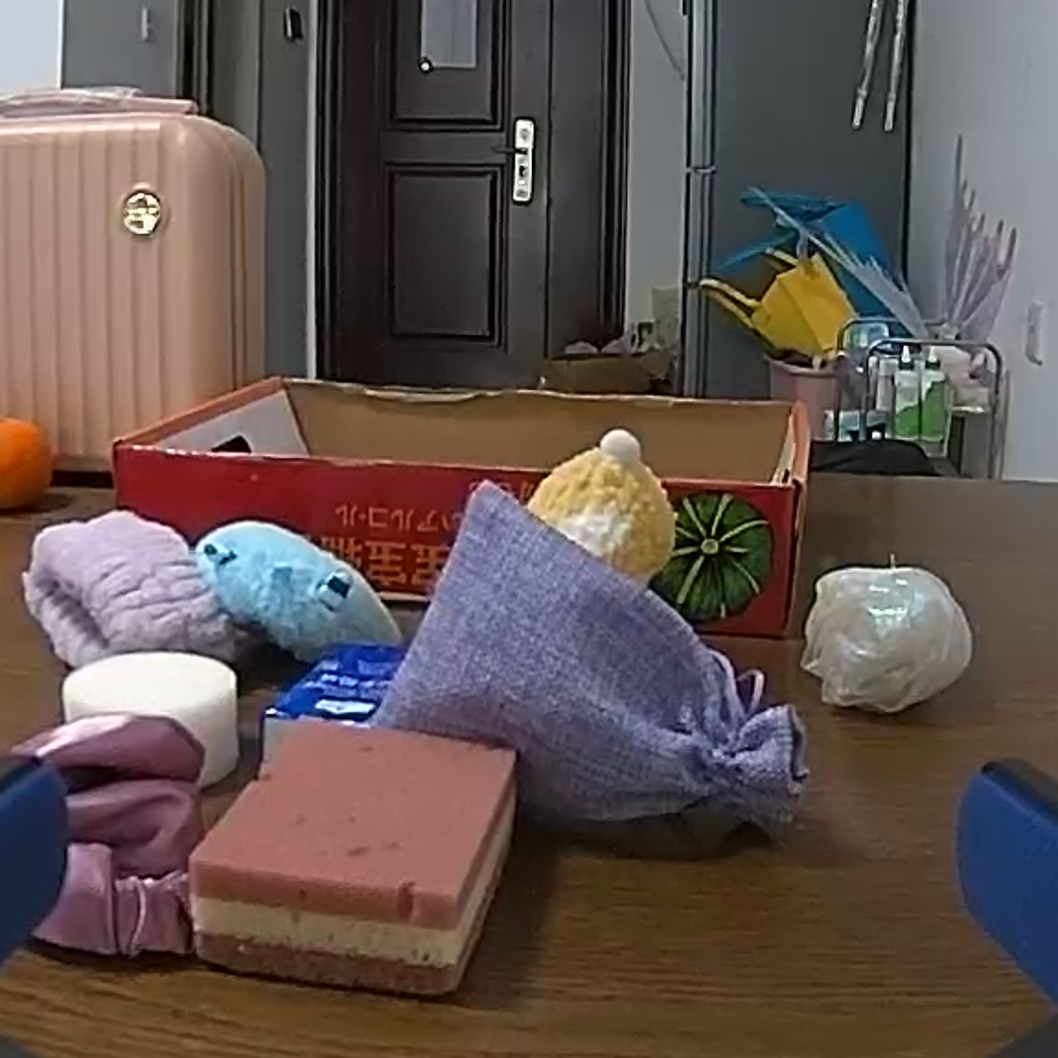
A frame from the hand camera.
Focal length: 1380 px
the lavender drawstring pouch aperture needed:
79 mm
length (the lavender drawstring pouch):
130 mm
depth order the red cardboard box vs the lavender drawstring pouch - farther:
The red cardboard box
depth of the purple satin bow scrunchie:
345 mm
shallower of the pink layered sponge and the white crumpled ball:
The pink layered sponge
